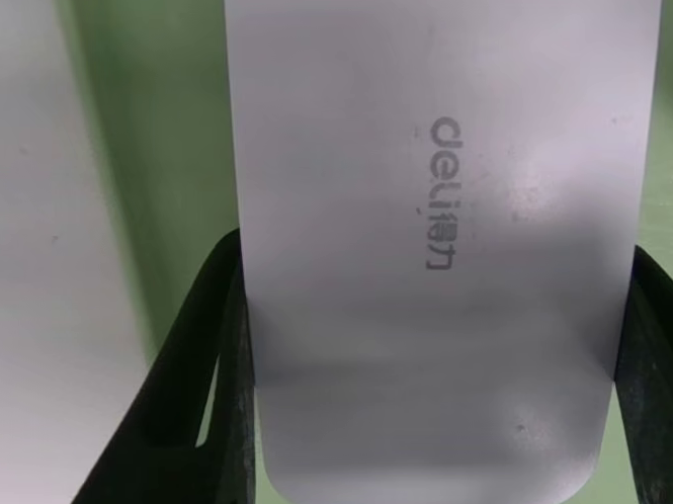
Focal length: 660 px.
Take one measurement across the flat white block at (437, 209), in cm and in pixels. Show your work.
Actual size ~ 6.6 cm
Edge pixels: (239, 209), (639, 209)
Apparent size = 639 - 239 = 400 px
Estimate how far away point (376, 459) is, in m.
0.12
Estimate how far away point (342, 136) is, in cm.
10.3
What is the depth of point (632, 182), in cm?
10.6
